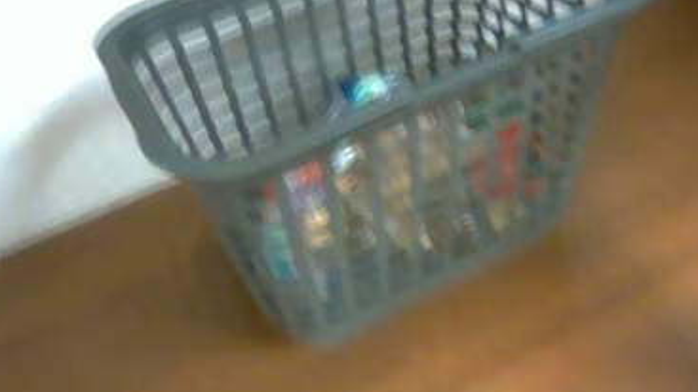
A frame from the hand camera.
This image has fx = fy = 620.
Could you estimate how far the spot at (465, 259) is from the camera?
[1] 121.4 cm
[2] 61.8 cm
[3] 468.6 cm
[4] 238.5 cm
2
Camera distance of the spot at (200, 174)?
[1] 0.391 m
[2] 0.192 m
1
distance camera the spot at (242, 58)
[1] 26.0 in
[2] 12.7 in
1
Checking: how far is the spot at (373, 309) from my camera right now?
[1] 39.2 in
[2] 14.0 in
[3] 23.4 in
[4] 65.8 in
3
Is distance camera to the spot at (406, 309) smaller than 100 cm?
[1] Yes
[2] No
1
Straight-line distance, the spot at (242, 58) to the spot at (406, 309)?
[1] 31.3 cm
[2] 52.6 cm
1
